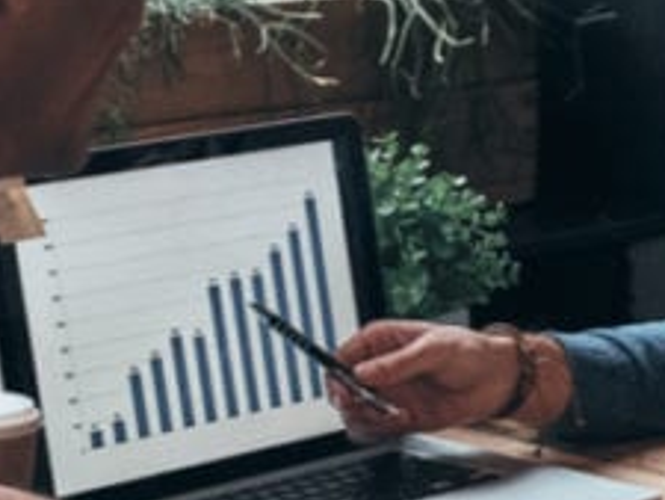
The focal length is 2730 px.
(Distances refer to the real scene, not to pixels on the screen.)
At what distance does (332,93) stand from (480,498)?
865 millimetres

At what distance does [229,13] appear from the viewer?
2860 mm

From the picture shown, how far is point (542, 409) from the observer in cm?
232

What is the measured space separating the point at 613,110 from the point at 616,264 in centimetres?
19

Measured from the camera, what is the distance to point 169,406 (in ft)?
7.23

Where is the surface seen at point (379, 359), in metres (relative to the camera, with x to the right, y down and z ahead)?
(0.04, 0.09, 2.29)

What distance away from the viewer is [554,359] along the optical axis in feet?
7.65

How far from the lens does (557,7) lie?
10.8ft

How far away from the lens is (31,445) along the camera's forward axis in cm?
207

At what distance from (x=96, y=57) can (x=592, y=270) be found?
1968 millimetres

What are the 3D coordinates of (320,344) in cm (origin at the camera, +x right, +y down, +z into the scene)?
(-1, 8, 233)

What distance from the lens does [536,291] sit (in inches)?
128

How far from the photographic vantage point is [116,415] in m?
2.17

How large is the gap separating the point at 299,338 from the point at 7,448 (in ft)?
0.96

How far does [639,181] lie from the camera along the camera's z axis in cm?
328

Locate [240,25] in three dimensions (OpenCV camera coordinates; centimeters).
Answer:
(-9, -23, 286)

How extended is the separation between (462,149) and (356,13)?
25 centimetres
